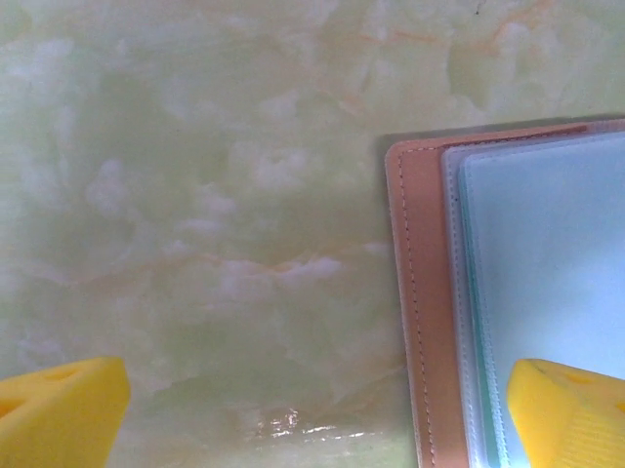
Prompt: Between the spot at pixel (79, 377) and the spot at pixel (281, 273), which is at greater depth?
Response: The spot at pixel (281, 273)

Prompt: does the spot at pixel (454, 79) sit further than 4.5 cm away from the lens
Yes or no?
Response: Yes

Prompt: Q: distance between the spot at pixel (281, 273) and the spot at pixel (454, 79) in cm?
Response: 7.7 cm

Prompt: How far do you reckon the spot at pixel (318, 40) is from the spot at pixel (79, 377) in cm?
Response: 10.5 cm

Prompt: Distance of the spot at pixel (318, 40) from camera < 30 cm? Yes or no?
Response: Yes

Prompt: Quick check: how far is the spot at pixel (601, 317) from the spot at pixel (301, 35) in cm?
Response: 12.0 cm

Prompt: I want to know how far the spot at pixel (478, 440) is from the camera. I need it in cm.
Response: 11.4 cm

